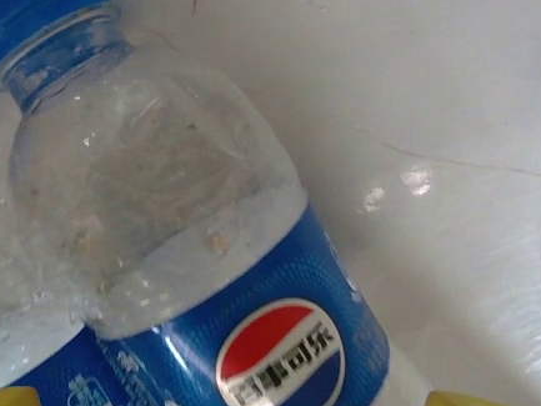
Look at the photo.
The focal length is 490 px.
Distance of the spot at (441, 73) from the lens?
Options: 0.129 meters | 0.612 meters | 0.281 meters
0.129 meters
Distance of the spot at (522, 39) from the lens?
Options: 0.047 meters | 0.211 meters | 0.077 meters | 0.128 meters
0.128 meters
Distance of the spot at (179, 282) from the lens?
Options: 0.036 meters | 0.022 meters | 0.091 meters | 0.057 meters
0.091 meters
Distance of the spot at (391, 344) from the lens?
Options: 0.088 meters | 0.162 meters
0.162 meters
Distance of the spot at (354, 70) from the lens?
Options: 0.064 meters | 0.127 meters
0.127 meters
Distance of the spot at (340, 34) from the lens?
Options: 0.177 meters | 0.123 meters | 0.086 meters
0.123 meters
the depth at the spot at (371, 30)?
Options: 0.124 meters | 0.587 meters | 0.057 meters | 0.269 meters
0.124 meters
